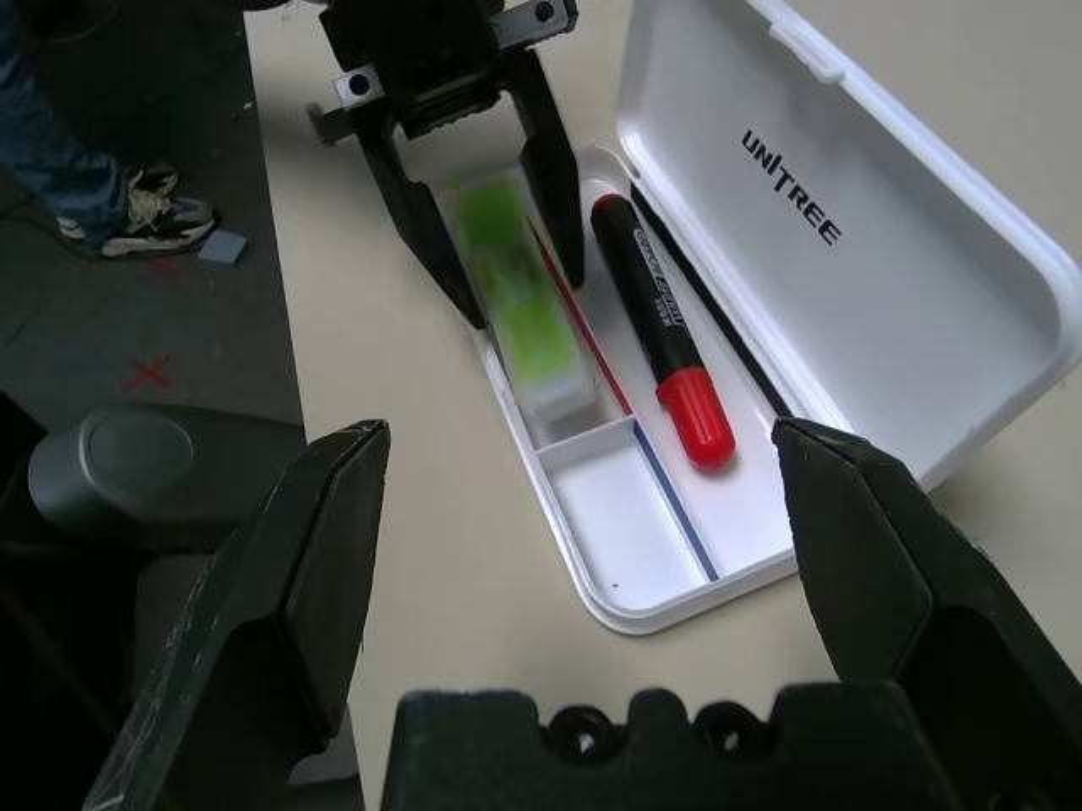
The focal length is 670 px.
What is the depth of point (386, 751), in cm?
18.6
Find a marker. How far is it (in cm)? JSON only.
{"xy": [651, 296], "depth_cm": 24.1}
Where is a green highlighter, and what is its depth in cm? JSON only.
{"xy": [516, 296], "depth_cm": 23.5}
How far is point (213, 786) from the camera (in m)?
0.068
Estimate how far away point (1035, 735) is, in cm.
6.5
